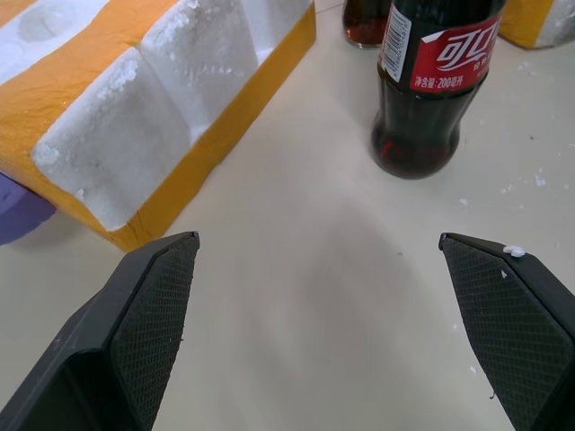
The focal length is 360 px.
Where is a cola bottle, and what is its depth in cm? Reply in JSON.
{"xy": [437, 45], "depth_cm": 15.2}
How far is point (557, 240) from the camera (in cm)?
20.4
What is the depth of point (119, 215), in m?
0.217
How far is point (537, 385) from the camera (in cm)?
6.4
